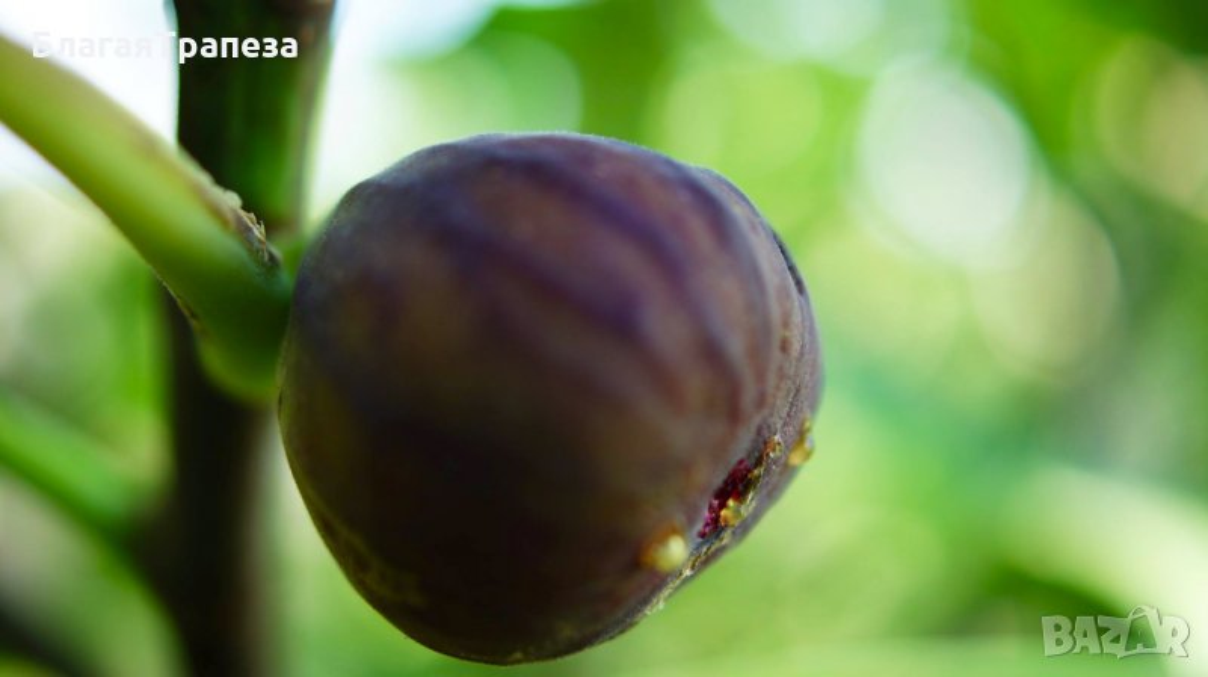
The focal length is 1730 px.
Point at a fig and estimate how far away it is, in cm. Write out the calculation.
Location: (542, 387)
Edge pixels: (325, 537), (769, 228)
Apparent size = √((769 - 325)² + (537 - 228)²) = 541 px
Actual size ≈ 4.3 cm
Depth = focal length · actual size / apparent size = 1730 · 4.3 / 541 = 13.8 cm
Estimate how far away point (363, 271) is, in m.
0.14
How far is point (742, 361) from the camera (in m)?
0.14
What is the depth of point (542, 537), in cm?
13.6
